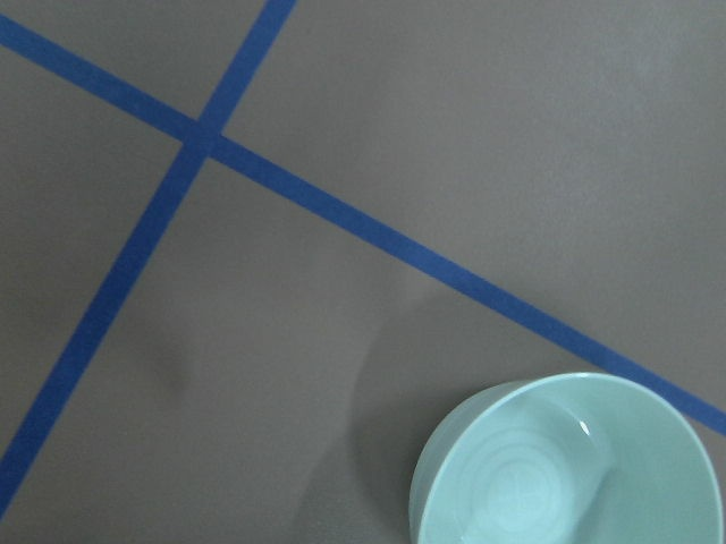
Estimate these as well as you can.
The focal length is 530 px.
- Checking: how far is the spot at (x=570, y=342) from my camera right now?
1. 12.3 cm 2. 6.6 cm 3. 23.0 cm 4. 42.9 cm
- 3.
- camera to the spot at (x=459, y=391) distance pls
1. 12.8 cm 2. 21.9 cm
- 2.
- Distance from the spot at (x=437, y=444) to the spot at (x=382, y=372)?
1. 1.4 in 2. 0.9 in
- 1.
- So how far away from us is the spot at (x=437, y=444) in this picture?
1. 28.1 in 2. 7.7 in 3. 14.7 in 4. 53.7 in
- 2.
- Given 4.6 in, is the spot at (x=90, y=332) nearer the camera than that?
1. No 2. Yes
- 1.
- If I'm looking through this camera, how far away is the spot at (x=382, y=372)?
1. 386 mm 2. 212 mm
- 2.
